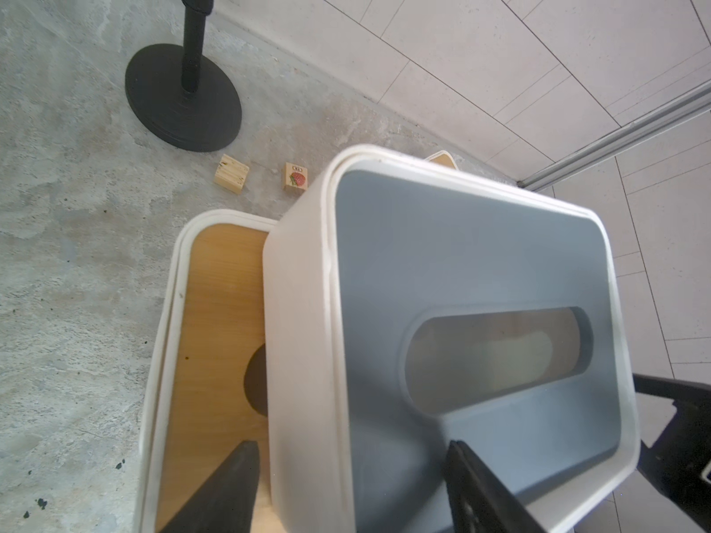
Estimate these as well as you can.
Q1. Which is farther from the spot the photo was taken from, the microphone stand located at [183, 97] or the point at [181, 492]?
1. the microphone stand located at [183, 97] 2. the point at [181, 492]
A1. 1

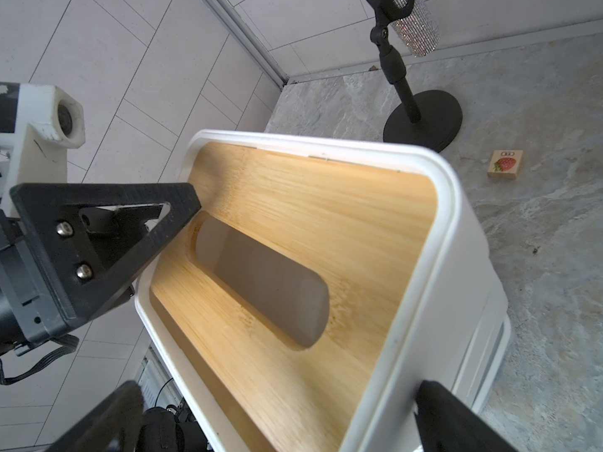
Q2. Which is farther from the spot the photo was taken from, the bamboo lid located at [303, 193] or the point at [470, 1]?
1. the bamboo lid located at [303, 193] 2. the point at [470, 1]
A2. 2

